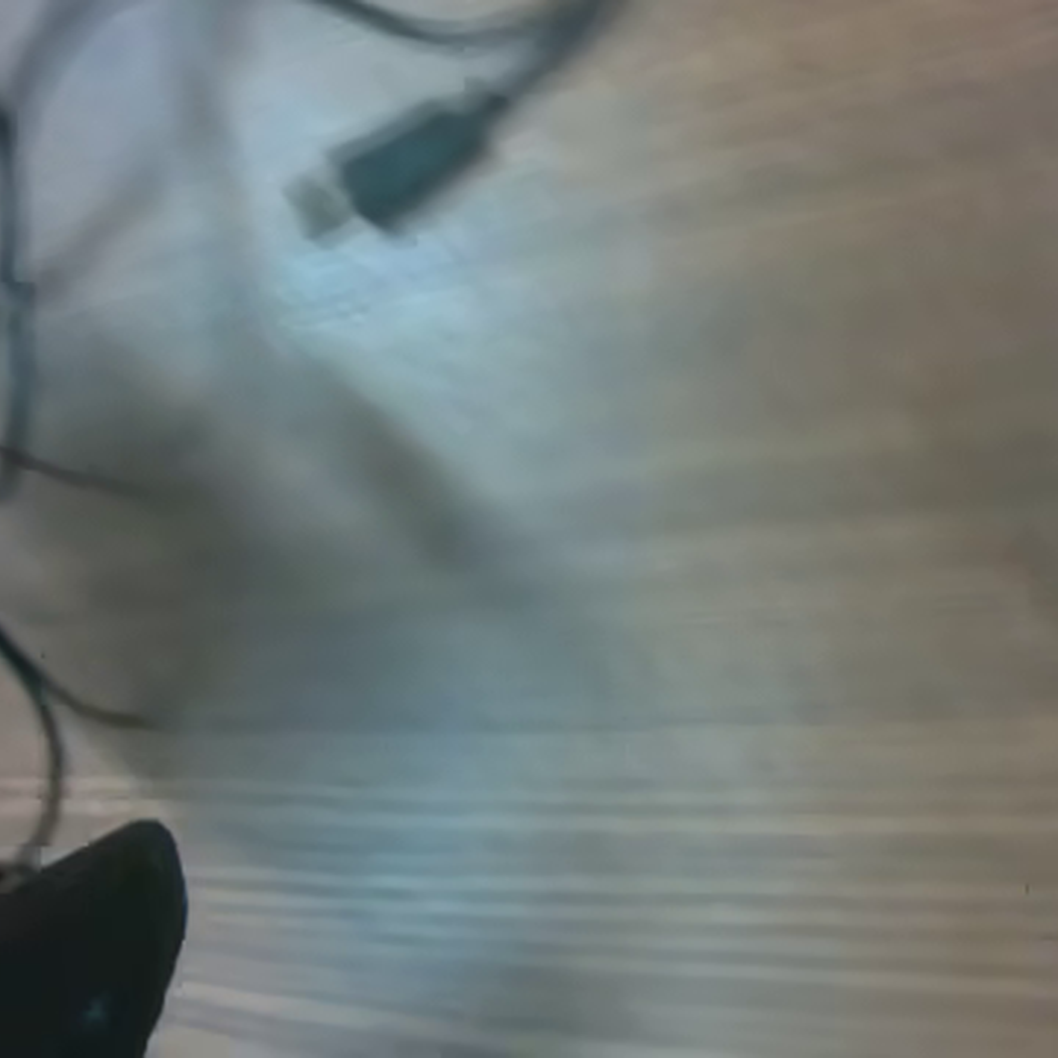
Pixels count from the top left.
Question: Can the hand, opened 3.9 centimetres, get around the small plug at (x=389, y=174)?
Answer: yes

